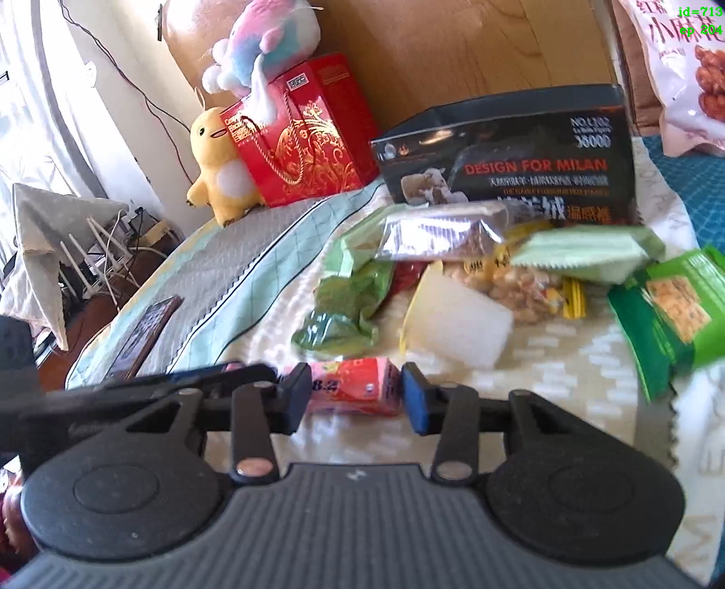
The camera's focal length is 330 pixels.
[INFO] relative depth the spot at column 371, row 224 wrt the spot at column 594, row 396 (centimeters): 14.2
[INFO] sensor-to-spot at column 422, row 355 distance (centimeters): 16.6
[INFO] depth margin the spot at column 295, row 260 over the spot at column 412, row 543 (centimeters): 28.5
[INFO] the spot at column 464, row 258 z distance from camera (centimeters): 17.2
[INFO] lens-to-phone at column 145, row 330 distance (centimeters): 36.5
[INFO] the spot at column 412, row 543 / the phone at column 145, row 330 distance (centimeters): 42.4
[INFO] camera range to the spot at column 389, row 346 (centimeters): 18.2
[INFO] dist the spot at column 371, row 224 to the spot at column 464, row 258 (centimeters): 9.4
